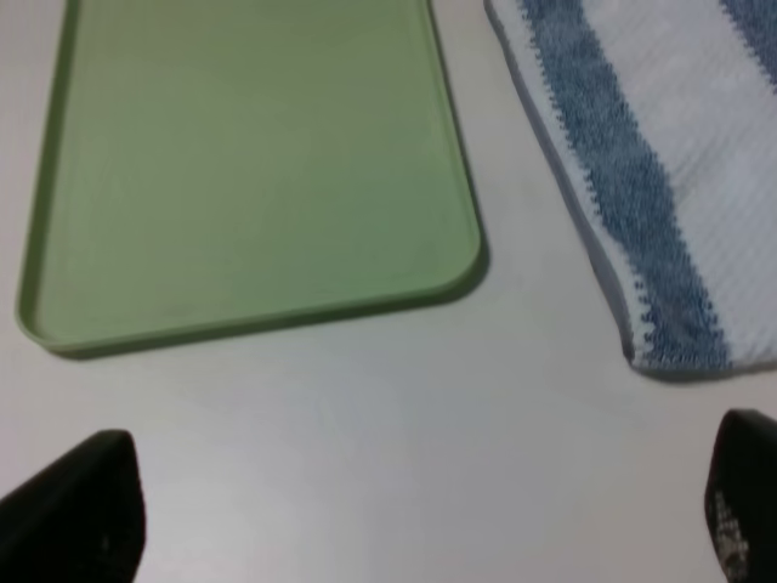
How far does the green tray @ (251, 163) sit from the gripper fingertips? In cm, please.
37.4
